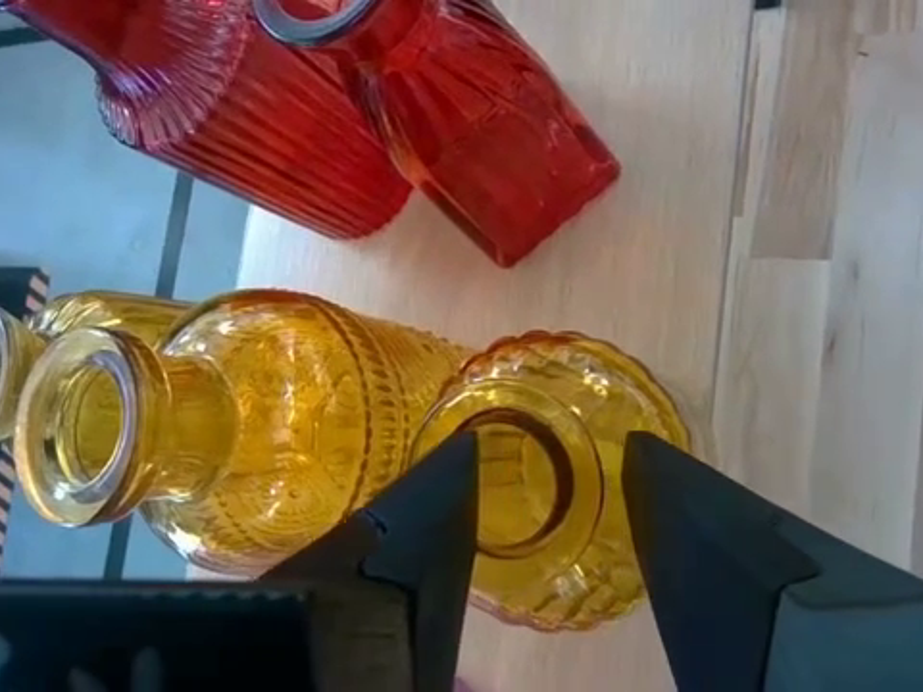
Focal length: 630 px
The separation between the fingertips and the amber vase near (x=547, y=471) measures 0.8 cm.
